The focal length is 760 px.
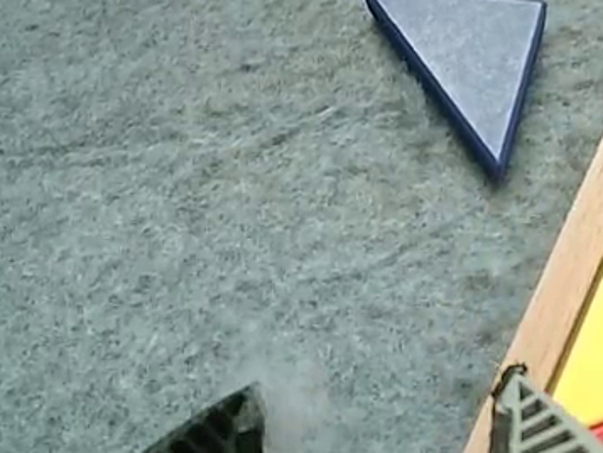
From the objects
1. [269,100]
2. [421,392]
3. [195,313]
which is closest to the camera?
[421,392]

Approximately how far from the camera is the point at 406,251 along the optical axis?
0.595ft

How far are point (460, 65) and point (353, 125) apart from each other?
31 mm

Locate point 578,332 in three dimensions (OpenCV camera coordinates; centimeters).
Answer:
(5.6, 2.1, 15.4)

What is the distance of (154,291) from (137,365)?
0.020 m

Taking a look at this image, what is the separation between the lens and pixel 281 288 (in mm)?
186

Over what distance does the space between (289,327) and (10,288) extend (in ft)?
0.272

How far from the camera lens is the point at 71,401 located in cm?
18.9

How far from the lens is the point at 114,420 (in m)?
0.184

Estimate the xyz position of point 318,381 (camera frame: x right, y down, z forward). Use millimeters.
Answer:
(4, 36, 173)

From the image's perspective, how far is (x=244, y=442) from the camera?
0.114 meters

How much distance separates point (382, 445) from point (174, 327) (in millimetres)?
61

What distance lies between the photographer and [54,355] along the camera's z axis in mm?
197

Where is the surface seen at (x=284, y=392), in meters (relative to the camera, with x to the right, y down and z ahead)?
(-0.004, 0.039, 0.174)

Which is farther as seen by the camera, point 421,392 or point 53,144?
point 53,144

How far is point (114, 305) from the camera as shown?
0.650 feet

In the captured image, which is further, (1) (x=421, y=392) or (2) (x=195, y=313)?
(2) (x=195, y=313)

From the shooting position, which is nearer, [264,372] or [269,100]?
[264,372]

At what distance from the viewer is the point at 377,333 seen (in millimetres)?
174

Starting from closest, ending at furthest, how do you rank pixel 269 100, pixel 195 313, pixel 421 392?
1. pixel 421 392
2. pixel 195 313
3. pixel 269 100

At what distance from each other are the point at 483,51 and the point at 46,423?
14.2cm

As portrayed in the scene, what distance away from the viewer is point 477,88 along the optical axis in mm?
185

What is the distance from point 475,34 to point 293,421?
10.3 centimetres
